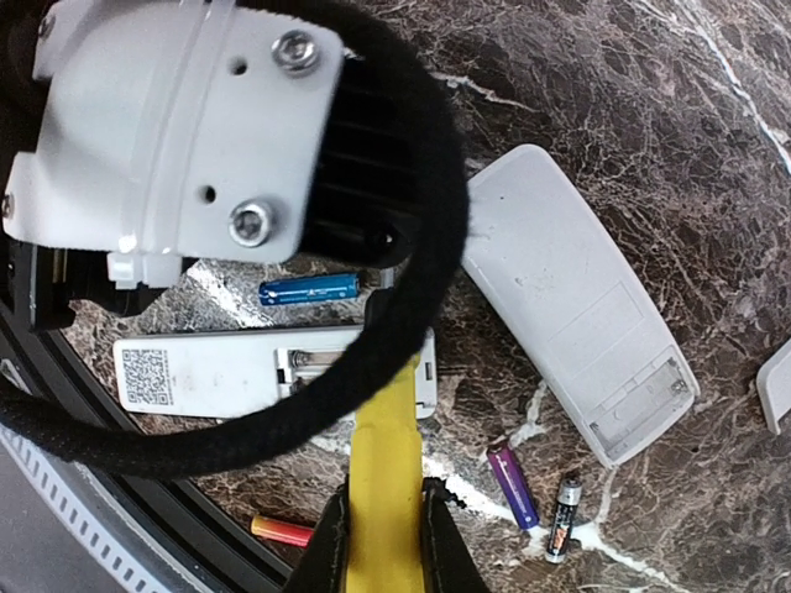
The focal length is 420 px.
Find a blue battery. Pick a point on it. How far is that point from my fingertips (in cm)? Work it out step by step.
Where the fingertips would meet: pixel (385, 512), depth ≈ 9.4 cm
Blue battery: pixel (317, 289), depth ≈ 16.9 cm
Ahead = object depth - fingertip depth = 16.9 - 9.4 = 7.5 cm
Right of the fingertips ≈ -2.7 cm
Down from the fingertips ≈ -5.5 cm
Straight-line distance = sqrt(ahead^2 + right^2 + down^2) = sqrt(7.5^2 + (-2.7)^2 + (-5.5)^2) = 9.7 cm
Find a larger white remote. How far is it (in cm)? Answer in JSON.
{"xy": [541, 258], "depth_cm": 14.7}
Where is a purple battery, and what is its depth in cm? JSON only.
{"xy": [503, 462], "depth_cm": 16.0}
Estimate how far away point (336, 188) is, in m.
0.06
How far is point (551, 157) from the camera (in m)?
0.16
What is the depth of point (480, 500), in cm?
17.1
